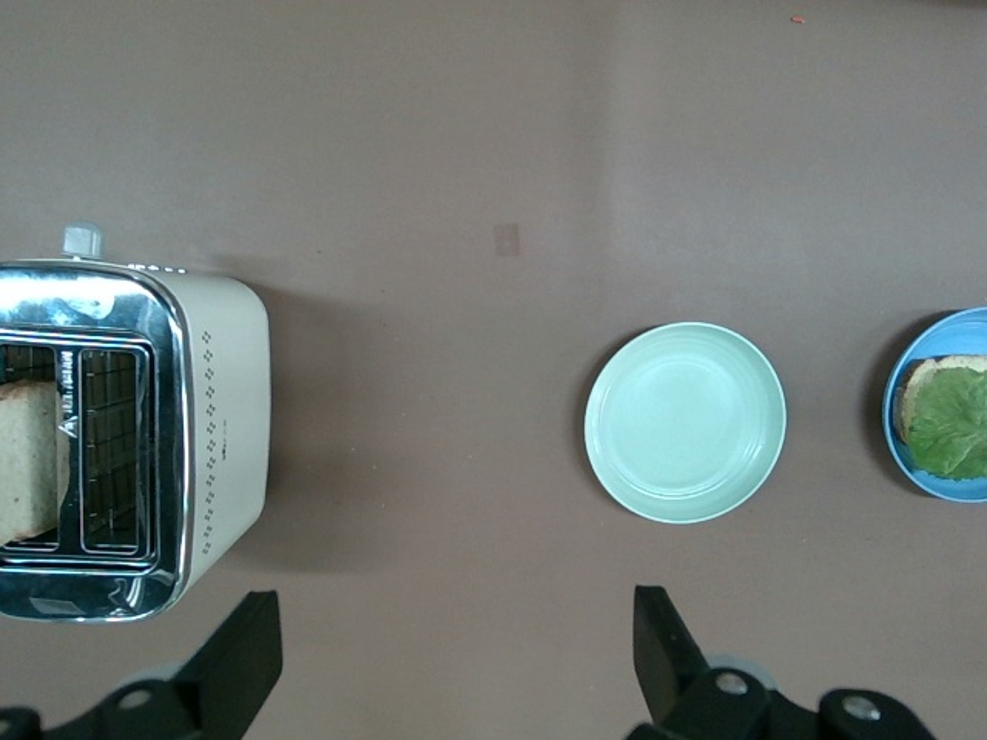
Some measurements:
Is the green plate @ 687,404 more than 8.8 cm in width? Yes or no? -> Yes.
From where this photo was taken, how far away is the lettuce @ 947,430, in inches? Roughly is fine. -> The camera is 23 in from the lettuce @ 947,430.
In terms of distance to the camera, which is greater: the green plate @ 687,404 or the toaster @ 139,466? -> That would be the green plate.
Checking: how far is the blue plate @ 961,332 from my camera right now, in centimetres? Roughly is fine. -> Roughly 59 cm.
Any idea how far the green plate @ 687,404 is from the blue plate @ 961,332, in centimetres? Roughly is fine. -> 29 cm or so.
